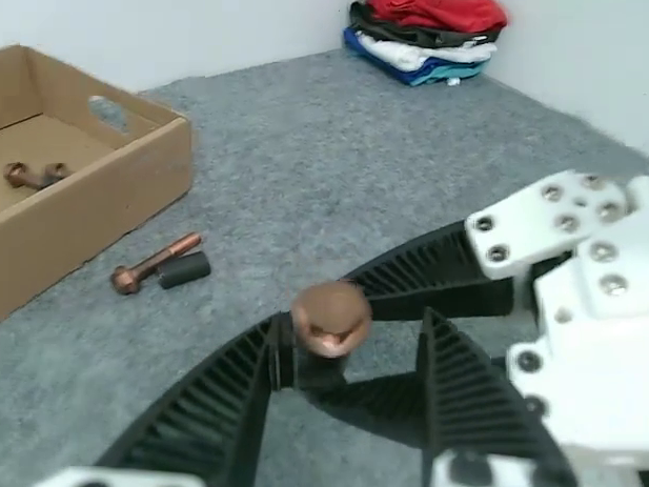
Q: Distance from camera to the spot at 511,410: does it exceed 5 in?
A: No
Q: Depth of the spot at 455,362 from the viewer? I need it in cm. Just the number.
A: 10.3
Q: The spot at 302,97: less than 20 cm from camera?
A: No
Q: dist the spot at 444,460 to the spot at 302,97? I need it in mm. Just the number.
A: 537
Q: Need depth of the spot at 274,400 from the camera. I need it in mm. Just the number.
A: 280
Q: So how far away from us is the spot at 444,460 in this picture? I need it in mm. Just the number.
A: 77
